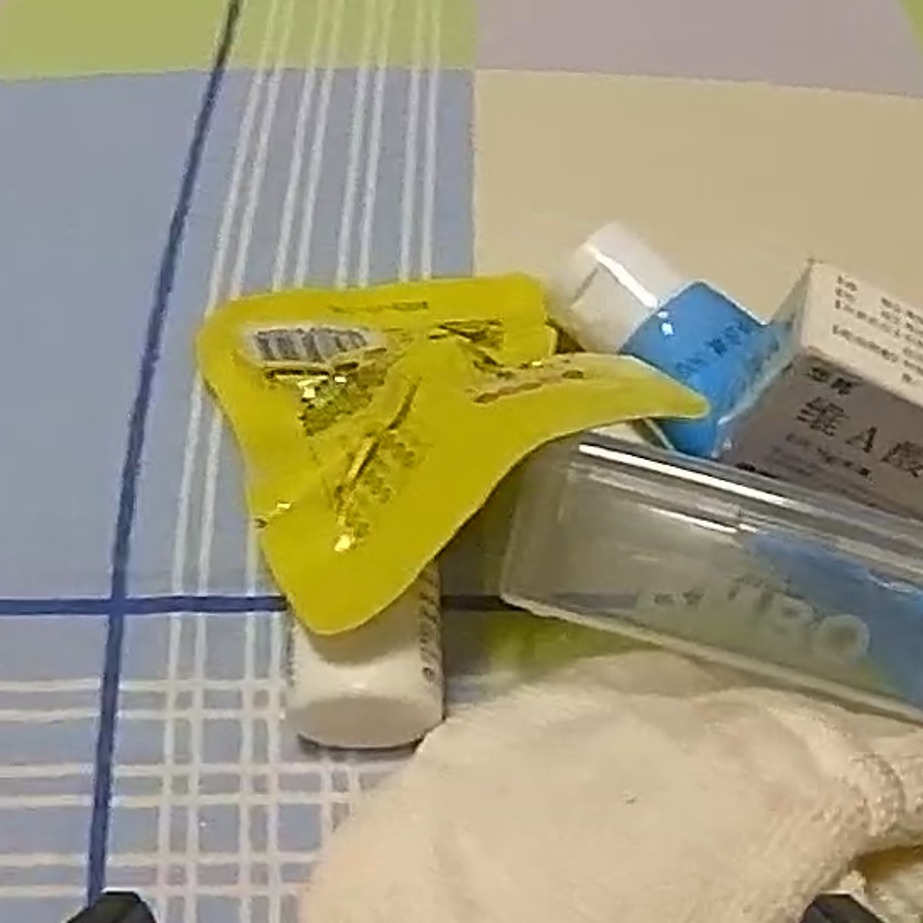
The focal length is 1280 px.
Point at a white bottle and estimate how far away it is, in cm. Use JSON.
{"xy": [360, 687], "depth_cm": 21.3}
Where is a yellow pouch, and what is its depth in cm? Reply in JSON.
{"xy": [396, 415], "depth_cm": 22.3}
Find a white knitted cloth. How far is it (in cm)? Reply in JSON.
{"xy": [616, 890], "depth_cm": 17.1}
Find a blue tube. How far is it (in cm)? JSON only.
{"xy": [663, 315], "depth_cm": 25.6}
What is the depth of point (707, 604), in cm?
19.5
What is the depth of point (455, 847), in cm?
18.9
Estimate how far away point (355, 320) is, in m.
0.273
